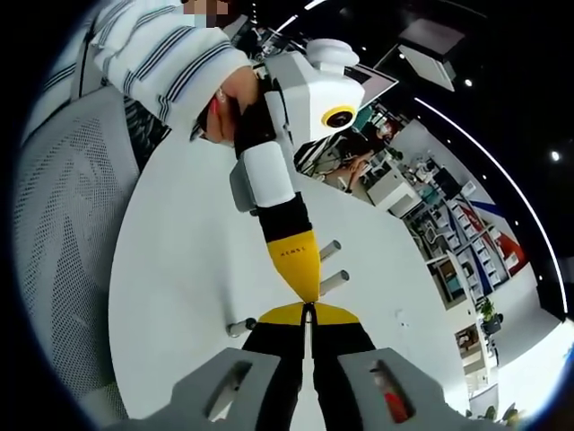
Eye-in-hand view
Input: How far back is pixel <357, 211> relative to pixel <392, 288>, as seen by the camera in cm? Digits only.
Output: 16.2
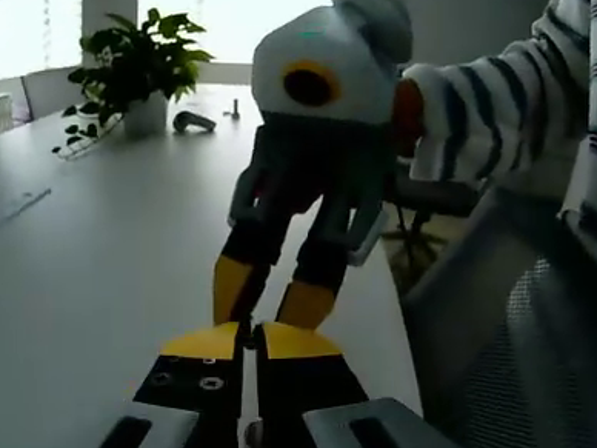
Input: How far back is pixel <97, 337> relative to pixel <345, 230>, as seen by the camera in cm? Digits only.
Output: 8.0
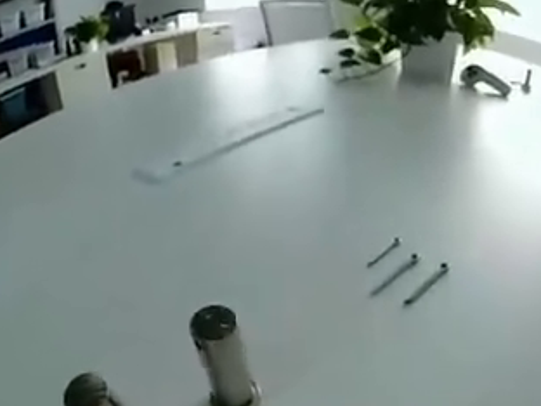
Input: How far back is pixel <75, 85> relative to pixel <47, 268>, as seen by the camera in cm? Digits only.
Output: 203.3
